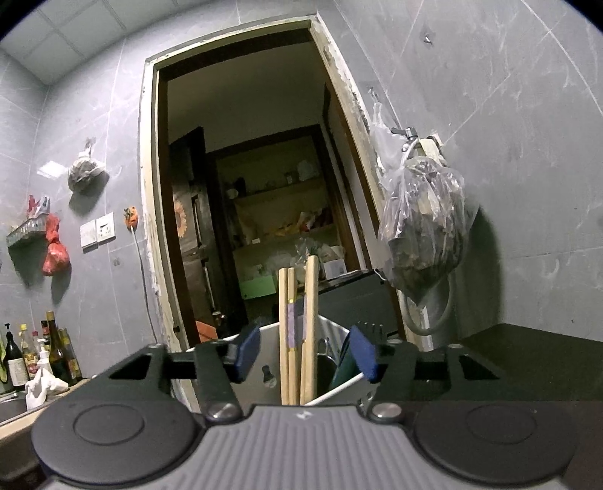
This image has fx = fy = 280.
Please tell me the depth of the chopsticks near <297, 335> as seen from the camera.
20.2 cm
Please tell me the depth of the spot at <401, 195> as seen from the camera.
50.6 cm
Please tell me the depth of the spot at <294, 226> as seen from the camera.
203.5 cm
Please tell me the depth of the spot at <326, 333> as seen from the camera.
23.2 cm
